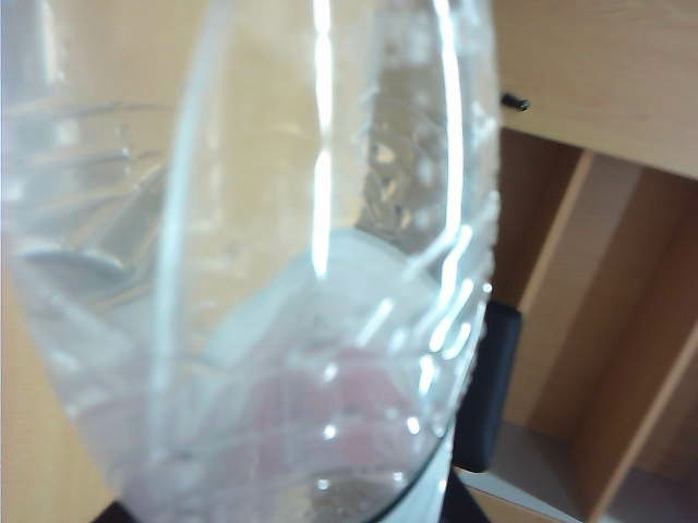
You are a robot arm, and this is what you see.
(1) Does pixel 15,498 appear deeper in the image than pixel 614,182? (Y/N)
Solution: N.
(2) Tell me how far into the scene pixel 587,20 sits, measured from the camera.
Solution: 117.7 centimeters.
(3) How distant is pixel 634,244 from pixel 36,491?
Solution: 179.7 centimeters.
